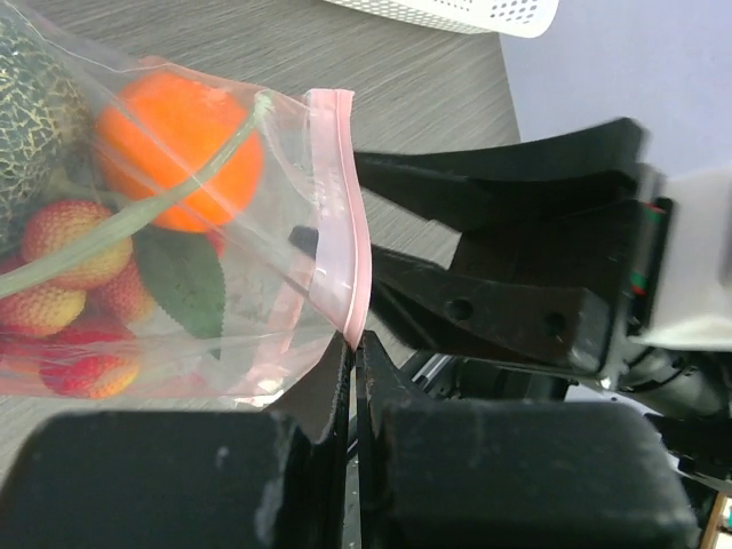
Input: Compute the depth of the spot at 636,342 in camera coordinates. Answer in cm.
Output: 14.8 centimetres
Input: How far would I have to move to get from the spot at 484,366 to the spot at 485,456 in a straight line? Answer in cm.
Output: 54.8 centimetres
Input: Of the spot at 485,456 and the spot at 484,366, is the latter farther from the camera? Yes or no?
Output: Yes
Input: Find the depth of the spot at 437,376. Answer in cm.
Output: 56.0 centimetres
